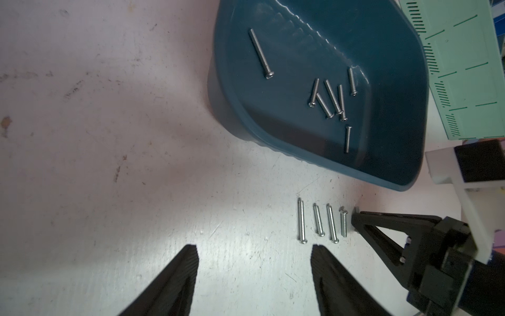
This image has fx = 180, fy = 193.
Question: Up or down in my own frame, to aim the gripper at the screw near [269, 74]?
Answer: up

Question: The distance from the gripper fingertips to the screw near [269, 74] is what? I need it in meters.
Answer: around 0.143 m

